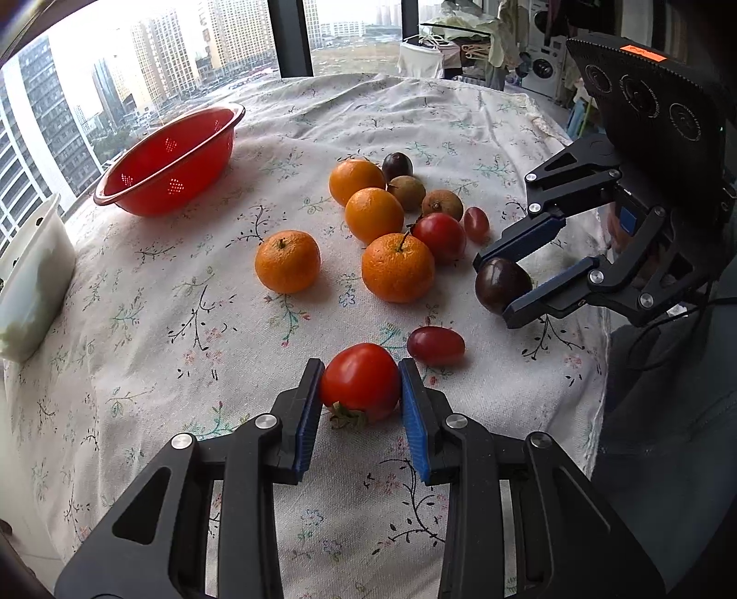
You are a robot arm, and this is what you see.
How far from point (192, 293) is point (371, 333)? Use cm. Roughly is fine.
I'd say 13 cm.
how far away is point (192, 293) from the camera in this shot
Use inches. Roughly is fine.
7 in from the camera.
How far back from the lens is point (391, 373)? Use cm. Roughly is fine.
I'd estimate 11 cm.
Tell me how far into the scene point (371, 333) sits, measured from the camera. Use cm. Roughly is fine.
It's roughly 15 cm from the lens.
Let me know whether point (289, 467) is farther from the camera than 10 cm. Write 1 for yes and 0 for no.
0
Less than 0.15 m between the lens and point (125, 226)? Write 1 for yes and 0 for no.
0
